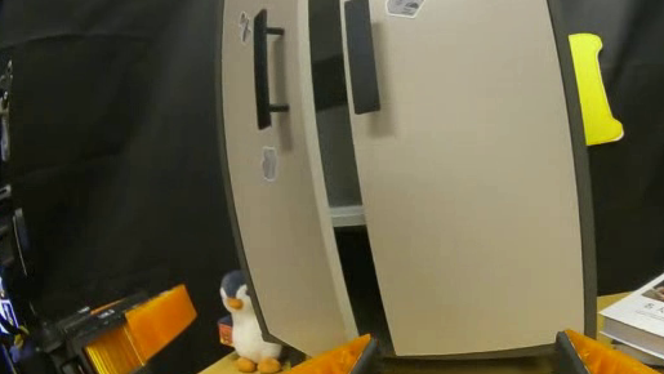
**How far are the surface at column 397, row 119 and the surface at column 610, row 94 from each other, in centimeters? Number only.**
60.9

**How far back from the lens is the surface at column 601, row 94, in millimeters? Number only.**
652

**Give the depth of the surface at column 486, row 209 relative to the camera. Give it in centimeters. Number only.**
32.9

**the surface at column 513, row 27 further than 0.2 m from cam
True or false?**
true

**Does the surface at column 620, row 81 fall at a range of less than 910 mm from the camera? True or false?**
true

